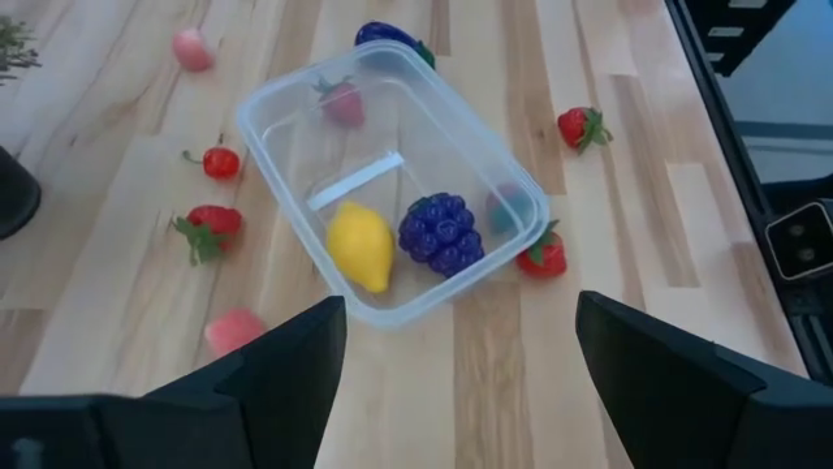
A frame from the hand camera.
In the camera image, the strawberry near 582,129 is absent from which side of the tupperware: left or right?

left

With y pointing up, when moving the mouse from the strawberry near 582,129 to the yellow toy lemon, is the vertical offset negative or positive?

negative

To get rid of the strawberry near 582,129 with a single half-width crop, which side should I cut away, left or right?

right

